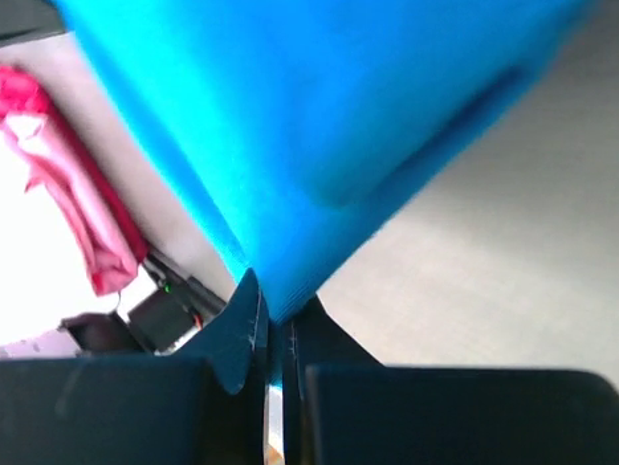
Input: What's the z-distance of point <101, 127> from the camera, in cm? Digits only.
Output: 39.7
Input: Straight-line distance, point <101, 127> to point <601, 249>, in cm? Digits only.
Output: 37.1
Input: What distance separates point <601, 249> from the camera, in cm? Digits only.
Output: 11.7
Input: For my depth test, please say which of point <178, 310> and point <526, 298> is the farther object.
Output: point <178, 310>
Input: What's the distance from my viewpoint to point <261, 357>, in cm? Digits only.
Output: 8.2
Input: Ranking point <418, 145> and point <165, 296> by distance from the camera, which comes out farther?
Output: point <165, 296>
